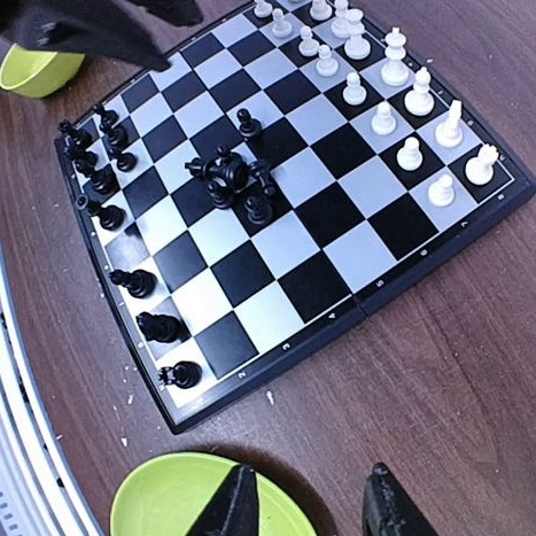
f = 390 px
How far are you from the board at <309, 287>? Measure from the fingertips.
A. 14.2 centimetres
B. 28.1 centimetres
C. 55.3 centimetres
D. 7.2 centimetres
A
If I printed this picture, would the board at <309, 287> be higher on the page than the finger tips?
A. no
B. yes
B
